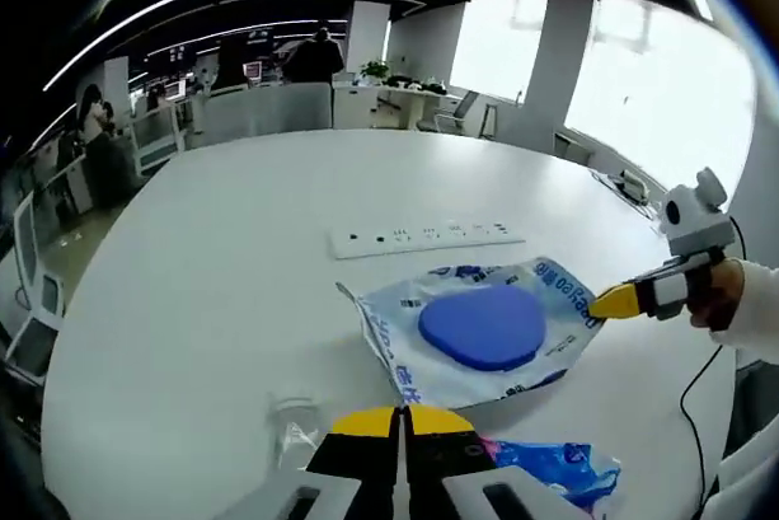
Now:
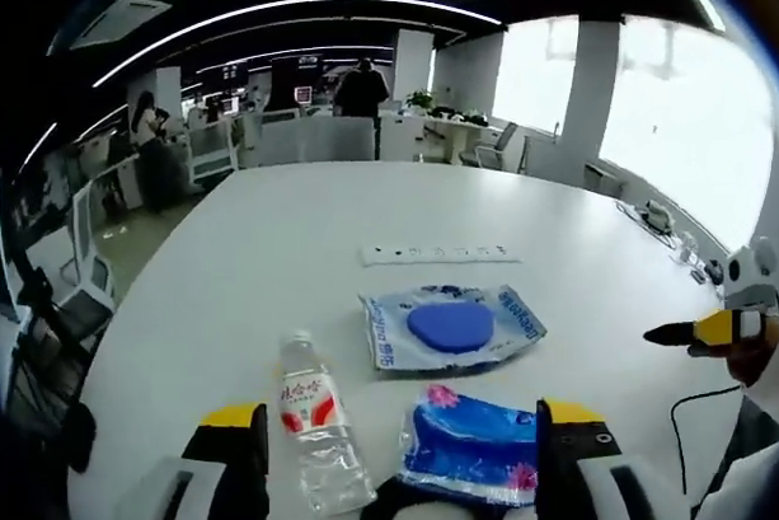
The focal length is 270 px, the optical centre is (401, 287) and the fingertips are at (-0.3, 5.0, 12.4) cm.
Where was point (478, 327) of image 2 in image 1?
[525, 322]
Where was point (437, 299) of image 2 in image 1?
[454, 286]
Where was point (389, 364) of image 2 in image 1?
[413, 401]
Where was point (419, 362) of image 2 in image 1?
[459, 393]
